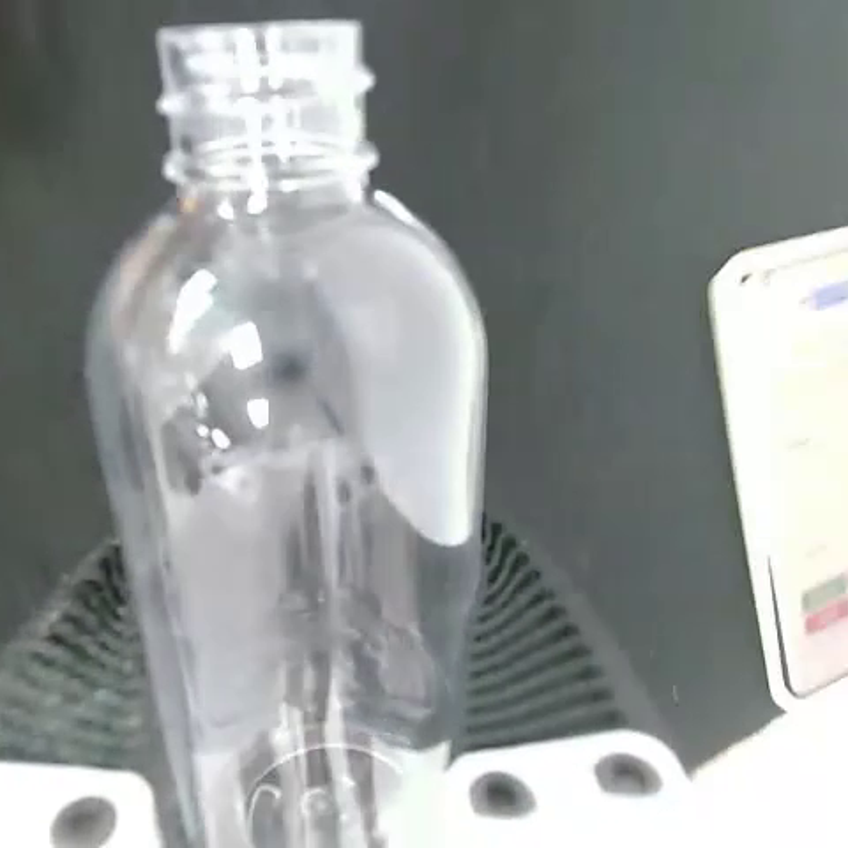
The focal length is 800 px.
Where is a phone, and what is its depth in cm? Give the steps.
Pixel: (804, 308)
Edges: (800, 238), (829, 683)
Span in pixels = sqrt((829 - 800)^2 + (683 - 238)^2) = 446 px
Physical span: about 16.5 cm
Depth = focal length * physical span / span in pixels = 800 * 16.5 / 446 = 29.6 cm
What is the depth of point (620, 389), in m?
0.263
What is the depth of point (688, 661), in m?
0.275
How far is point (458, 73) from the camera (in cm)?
24.2
